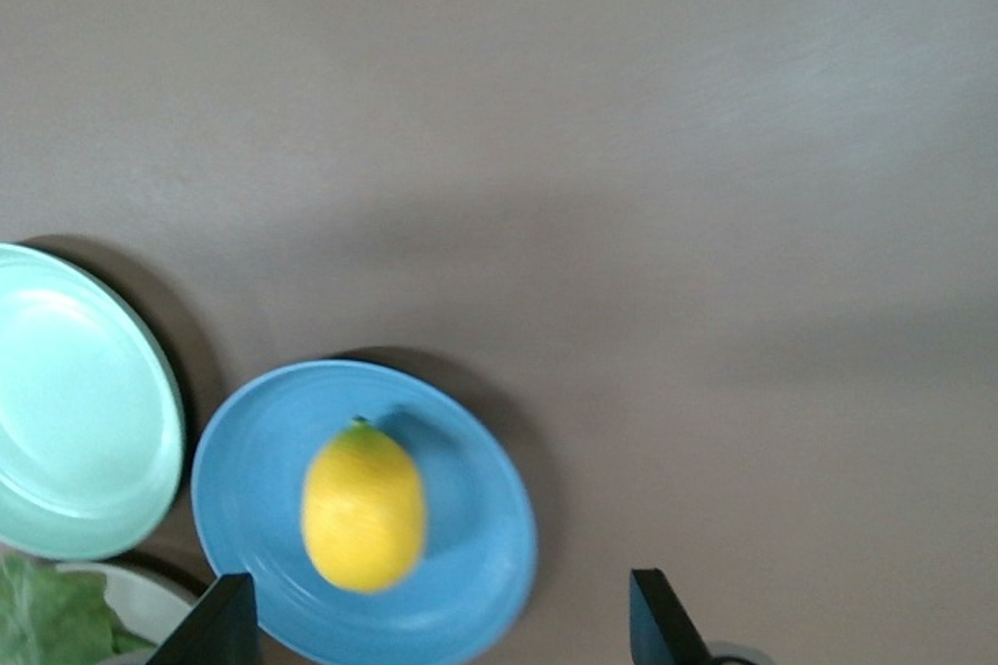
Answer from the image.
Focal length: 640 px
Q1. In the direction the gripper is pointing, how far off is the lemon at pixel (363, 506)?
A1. ~14.1 cm

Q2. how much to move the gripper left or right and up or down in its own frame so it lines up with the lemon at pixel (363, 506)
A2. 4.7 cm to the left, 3.3 cm down

